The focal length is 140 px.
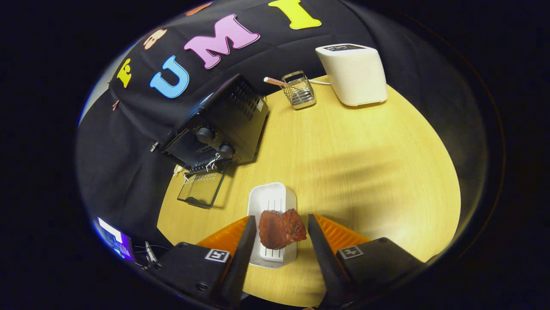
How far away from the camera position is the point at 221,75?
22.65 inches

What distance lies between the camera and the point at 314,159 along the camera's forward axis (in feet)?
0.89

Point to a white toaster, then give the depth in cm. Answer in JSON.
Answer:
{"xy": [353, 74], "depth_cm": 19.7}

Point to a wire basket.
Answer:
(299, 91)

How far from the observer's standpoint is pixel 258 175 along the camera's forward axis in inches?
12.60

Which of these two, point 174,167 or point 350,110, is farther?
point 174,167

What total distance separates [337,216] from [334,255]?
0.461 feet

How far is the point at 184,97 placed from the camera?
2.160 feet

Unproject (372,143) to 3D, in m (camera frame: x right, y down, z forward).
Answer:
(0.180, -0.039, 0.225)

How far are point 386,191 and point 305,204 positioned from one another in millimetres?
140

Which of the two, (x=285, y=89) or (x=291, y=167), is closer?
(x=291, y=167)

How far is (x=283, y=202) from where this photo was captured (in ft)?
0.64

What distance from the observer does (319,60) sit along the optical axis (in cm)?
48.6

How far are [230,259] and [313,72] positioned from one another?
30.57 inches

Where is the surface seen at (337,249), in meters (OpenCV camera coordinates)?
(0.040, 0.069, 0.071)

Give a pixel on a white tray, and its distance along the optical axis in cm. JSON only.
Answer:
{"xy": [270, 202], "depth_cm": 23.1}

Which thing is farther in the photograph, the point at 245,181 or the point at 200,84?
the point at 200,84

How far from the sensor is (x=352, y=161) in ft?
0.75

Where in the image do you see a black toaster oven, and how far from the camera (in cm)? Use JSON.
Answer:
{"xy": [219, 125], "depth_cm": 25.9}

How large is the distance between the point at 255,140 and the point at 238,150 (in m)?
0.07

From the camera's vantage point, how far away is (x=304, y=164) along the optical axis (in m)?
0.28
